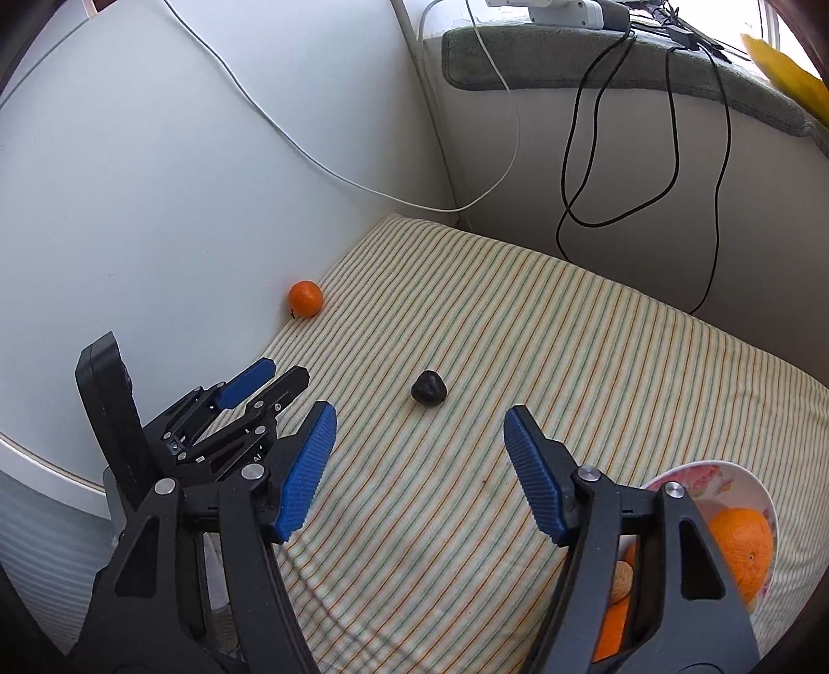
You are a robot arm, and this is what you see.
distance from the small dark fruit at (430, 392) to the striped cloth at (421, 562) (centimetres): 12
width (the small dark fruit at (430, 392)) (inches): 1
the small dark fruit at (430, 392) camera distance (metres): 0.22
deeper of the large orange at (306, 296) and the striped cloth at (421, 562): large orange
